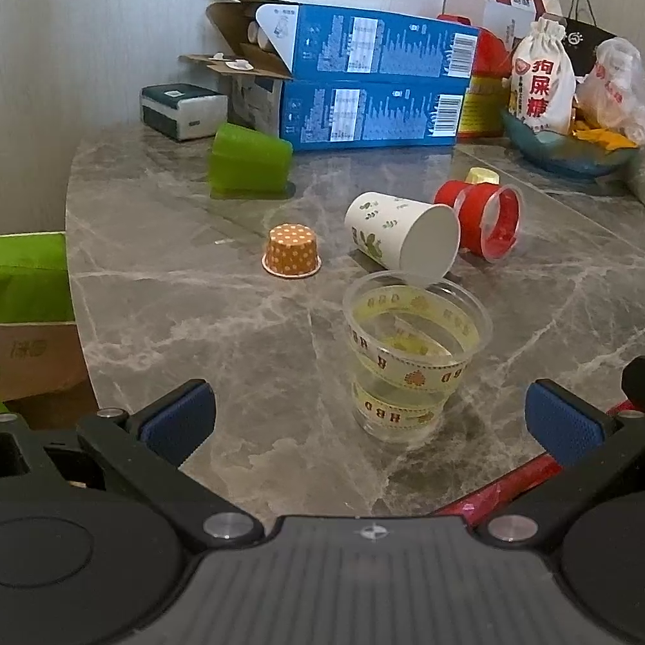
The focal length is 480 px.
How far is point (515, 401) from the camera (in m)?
0.29
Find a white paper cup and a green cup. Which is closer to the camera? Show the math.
White paper cup: at (410, 236), depth ~ 35.7 cm
Green cup: at (245, 160), depth ~ 48.5 cm
Depths: 35.7 < 48.5
Closer: white paper cup
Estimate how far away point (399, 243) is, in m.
0.36
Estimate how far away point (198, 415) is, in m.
0.12
